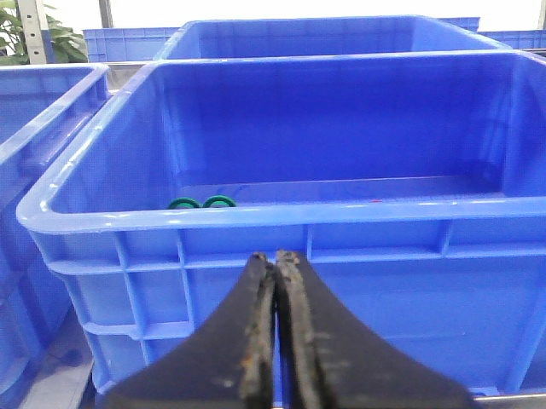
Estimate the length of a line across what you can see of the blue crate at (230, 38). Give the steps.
Physical span ≈ 42.4 cm
Edges: (168, 40), (472, 32)
Apparent span = sqrt((472 - 168)^2 + (40 - 32)^2) = 304 px
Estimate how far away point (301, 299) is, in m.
0.087
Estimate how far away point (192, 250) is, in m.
0.209
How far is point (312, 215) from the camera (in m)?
0.199
